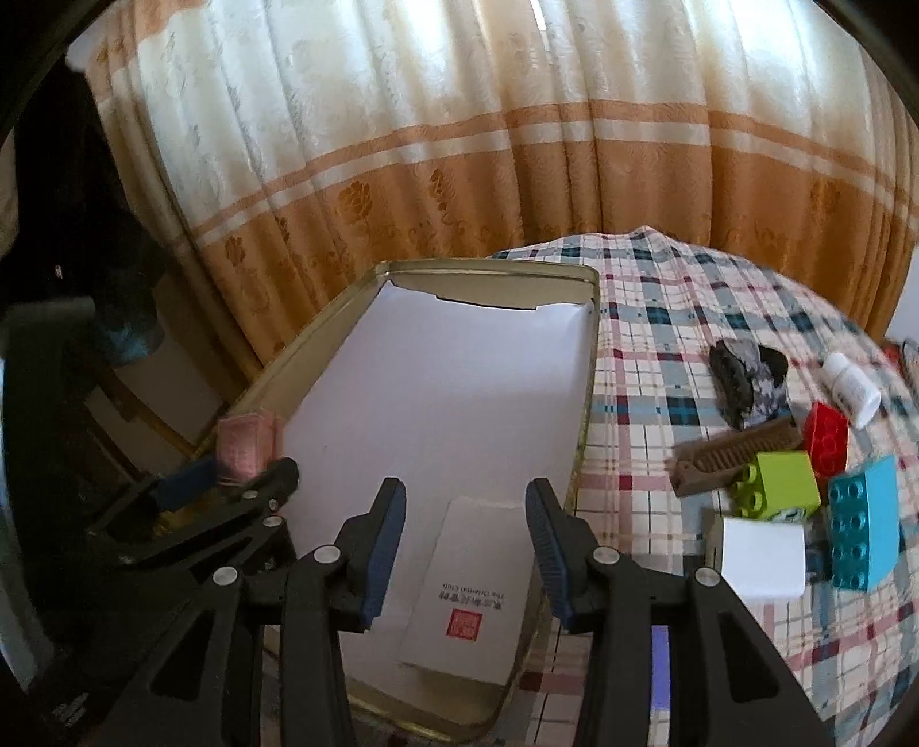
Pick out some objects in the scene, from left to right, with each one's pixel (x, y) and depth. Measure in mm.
1. rectangular tray: [284, 384], 225 mm
2. white box: [466, 620], 106 mm
3. brown toy block: [703, 465], 150 mm

